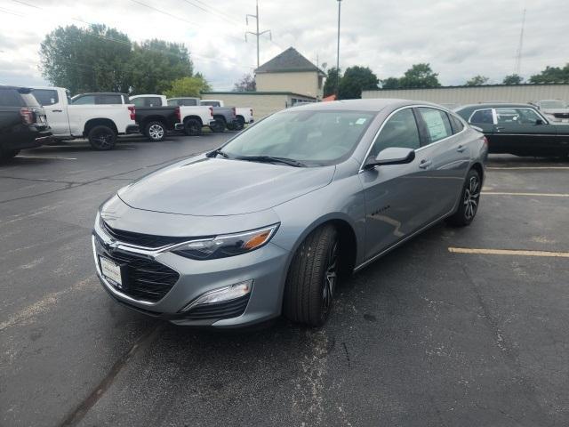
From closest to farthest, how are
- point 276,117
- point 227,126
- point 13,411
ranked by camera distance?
point 13,411 → point 276,117 → point 227,126

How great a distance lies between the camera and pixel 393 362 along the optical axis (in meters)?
2.51

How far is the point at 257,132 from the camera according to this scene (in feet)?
13.2

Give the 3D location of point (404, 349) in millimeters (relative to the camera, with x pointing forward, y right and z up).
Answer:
(2637, 795, -902)

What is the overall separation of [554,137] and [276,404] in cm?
1055

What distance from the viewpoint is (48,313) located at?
309cm

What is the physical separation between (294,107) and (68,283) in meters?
2.89

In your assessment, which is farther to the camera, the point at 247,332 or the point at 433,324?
the point at 433,324

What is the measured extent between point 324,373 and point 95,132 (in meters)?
13.6

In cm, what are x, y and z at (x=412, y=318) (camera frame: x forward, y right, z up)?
(302, 98, -80)

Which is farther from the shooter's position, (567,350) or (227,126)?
(227,126)

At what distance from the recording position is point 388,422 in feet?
6.69

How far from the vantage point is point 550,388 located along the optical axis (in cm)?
227

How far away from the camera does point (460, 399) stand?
2.19m

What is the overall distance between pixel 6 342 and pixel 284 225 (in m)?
2.10

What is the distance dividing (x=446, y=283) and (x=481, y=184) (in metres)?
2.35

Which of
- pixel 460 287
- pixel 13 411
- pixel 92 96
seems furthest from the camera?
pixel 92 96

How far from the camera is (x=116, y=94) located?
14422 mm

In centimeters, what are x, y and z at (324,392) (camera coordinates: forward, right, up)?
(225, 23, -102)

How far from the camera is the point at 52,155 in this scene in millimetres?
12688

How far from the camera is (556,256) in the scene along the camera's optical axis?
4219 millimetres

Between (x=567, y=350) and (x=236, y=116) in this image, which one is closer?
(x=567, y=350)

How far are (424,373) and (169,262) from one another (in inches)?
65.3
